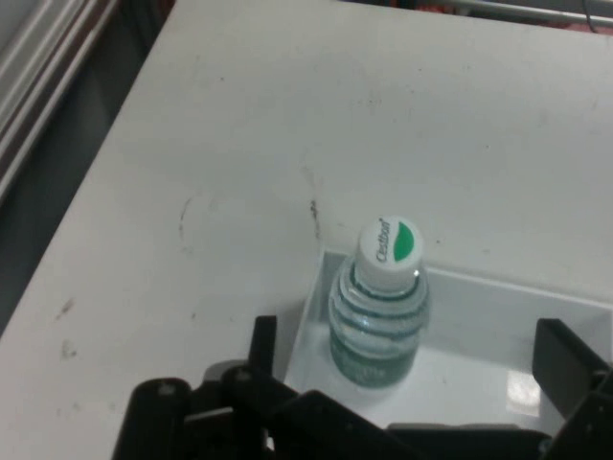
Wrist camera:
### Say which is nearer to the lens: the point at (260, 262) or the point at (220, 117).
point at (260, 262)

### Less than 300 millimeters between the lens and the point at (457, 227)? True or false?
False.

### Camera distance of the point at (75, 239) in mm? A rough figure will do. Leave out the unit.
514

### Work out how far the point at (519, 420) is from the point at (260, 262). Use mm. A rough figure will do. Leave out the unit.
233

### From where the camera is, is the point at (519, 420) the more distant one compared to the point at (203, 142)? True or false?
False.

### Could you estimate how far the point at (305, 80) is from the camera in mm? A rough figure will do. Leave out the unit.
599

